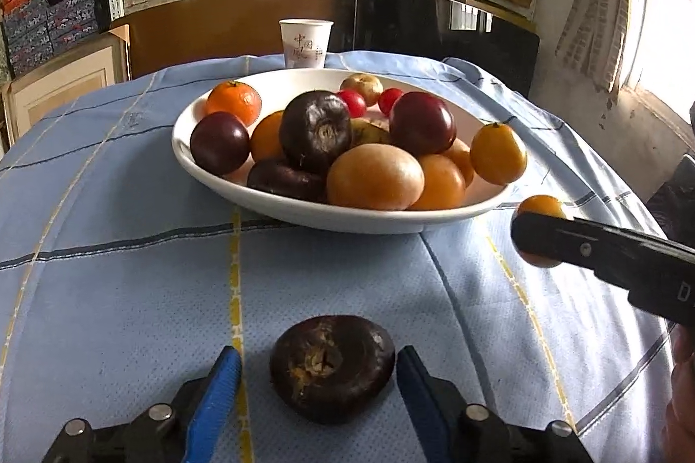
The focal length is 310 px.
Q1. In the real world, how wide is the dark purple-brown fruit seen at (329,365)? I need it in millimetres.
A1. 40

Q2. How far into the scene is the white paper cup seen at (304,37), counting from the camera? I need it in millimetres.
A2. 310

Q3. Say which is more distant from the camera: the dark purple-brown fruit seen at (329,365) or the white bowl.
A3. white bowl

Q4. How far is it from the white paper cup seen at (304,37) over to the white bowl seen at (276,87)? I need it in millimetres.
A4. 129

